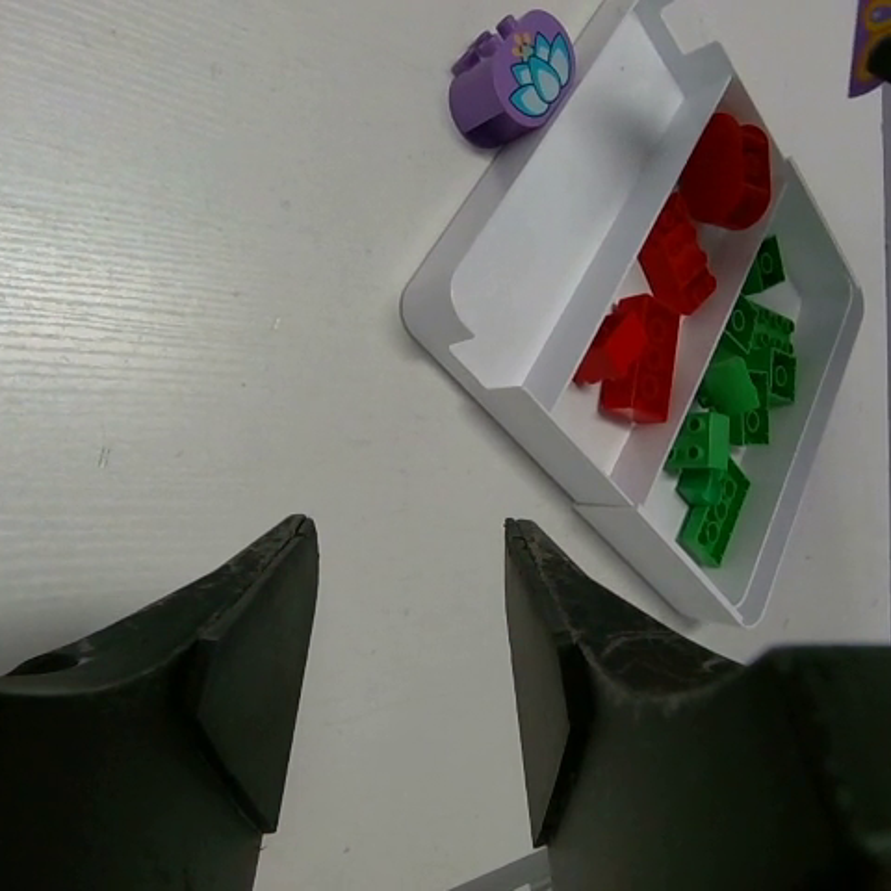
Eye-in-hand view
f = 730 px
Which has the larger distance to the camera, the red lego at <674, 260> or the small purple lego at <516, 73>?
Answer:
the red lego
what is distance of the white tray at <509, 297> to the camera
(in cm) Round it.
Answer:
36 centimetres
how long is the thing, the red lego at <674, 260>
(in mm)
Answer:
55 millimetres
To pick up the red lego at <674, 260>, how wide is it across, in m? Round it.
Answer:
0.04 metres
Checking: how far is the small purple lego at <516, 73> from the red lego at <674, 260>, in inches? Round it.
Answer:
6 inches
